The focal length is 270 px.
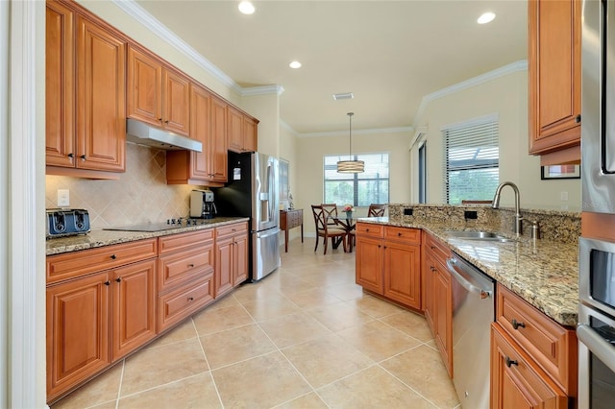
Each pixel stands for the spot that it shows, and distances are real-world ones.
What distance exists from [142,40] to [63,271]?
232cm

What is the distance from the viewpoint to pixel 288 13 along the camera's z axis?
8.55 ft

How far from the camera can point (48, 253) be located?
1400 mm

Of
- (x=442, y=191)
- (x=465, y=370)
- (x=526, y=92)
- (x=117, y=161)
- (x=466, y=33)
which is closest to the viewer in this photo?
(x=465, y=370)

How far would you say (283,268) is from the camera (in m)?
4.39

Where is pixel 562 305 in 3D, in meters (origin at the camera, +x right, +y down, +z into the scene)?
(0.67, 0.27, 0.72)

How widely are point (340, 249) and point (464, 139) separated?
314 centimetres

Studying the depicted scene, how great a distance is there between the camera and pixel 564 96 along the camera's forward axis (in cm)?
111

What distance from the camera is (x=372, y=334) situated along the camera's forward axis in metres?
2.31

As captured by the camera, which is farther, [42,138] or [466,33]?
[466,33]

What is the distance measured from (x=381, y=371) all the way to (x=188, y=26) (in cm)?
353

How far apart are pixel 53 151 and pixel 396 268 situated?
2.89m

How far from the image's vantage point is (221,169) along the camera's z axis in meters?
3.46

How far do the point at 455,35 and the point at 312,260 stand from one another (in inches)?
148

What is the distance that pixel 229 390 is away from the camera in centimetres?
164

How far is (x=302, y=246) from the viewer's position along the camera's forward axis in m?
6.31

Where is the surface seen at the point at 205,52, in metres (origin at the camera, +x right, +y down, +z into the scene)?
(-1.24, -1.84, 3.32)

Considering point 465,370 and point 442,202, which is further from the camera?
point 442,202

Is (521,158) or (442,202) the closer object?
(521,158)

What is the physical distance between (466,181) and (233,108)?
12.4 feet

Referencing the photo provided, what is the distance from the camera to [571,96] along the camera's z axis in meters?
1.06

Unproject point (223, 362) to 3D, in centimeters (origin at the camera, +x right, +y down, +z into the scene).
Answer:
(-59, 110, 191)

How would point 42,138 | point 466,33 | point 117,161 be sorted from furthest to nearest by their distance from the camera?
point 466,33, point 117,161, point 42,138
